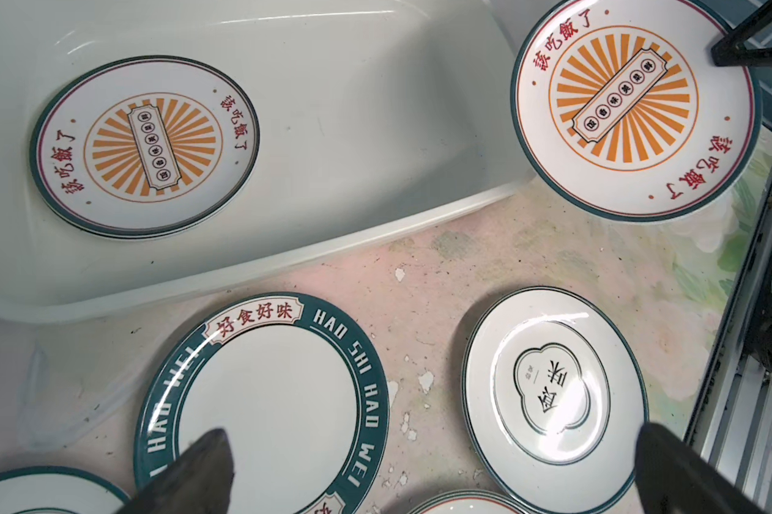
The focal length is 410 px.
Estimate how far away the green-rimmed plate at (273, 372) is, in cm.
31.1
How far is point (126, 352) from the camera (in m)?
0.33
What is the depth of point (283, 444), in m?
0.32
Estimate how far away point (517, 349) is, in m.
0.39
